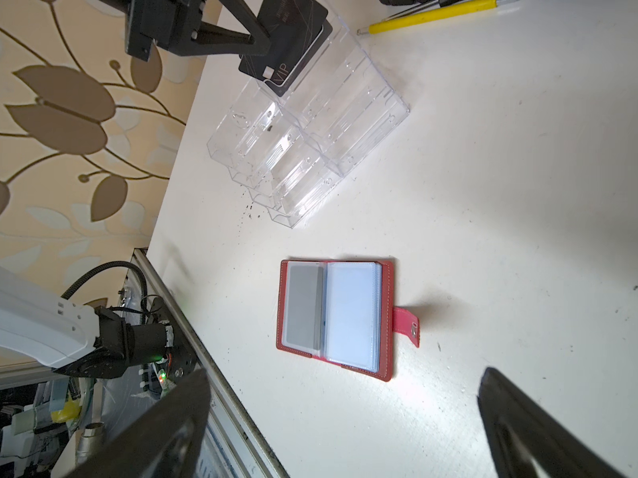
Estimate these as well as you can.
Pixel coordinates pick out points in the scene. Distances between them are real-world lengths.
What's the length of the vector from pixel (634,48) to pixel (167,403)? About 0.314 meters apart.
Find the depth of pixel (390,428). Close to 0.238 meters.
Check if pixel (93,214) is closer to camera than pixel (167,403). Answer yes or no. No
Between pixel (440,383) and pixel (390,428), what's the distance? Approximately 0.063 meters.
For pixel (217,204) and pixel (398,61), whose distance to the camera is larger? Farther: pixel (217,204)
